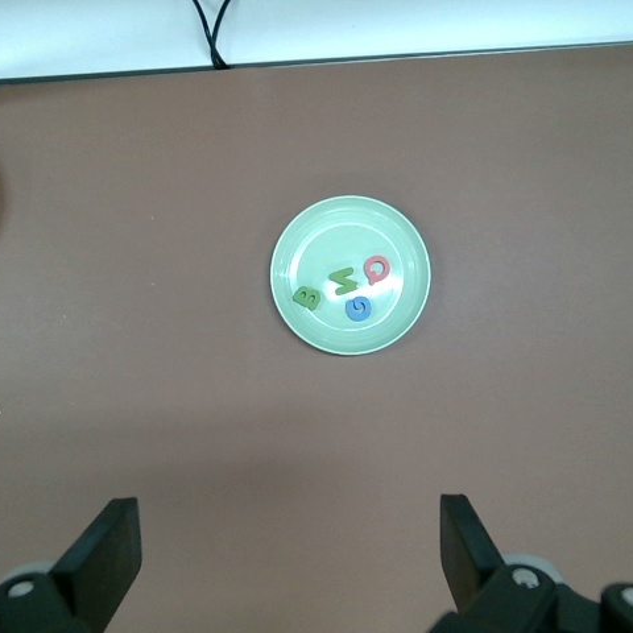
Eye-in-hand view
I'd like to know the width of the green plate.
[1] 11.4 cm
[2] 19.7 cm
Answer: 2
distance from camera to the green plate?
[1] 21.2 cm
[2] 12.1 cm
[3] 37.1 cm
[4] 65.1 cm
Answer: 4
